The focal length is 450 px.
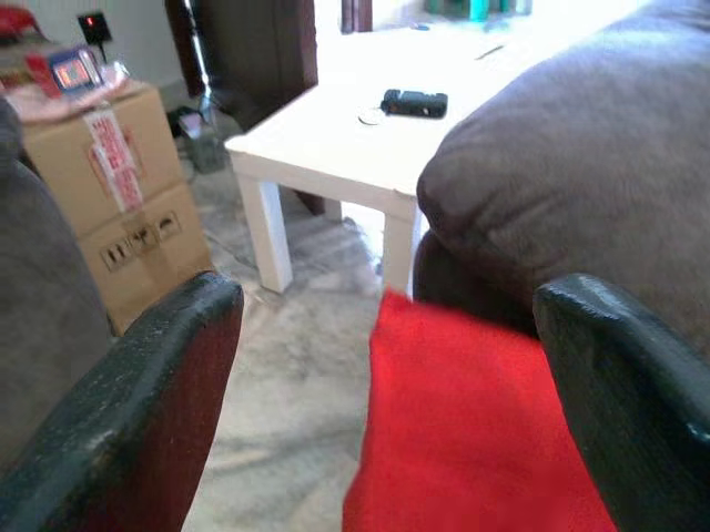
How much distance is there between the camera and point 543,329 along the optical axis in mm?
97

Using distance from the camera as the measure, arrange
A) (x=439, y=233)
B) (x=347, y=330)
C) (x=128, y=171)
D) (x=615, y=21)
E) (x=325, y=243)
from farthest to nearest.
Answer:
1. (x=325, y=243)
2. (x=347, y=330)
3. (x=128, y=171)
4. (x=615, y=21)
5. (x=439, y=233)

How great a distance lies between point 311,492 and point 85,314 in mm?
420

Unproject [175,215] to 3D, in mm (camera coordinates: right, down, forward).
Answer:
(-364, -104, 892)

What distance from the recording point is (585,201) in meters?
0.268

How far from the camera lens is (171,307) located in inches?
3.09

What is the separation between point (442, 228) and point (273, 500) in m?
0.559

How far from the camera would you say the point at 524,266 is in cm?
29.0

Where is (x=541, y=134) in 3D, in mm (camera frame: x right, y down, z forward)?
(122, -88, 294)

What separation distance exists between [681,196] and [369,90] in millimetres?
754

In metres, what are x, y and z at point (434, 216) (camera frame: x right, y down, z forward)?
(0.056, -0.037, 0.324)

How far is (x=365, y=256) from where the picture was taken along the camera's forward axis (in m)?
1.068

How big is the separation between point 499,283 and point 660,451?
25.6 cm

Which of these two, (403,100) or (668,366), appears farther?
(403,100)

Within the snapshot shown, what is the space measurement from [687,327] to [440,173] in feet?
0.582

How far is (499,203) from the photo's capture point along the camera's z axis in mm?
287

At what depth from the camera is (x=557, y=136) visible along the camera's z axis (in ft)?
0.949

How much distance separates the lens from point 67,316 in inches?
22.64

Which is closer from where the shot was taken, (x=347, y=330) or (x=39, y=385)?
(x=39, y=385)

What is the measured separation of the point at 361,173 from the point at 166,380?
64.8 cm

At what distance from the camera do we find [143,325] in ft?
0.240

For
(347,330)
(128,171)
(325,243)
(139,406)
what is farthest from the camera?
(325,243)

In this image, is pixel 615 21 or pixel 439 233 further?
pixel 615 21
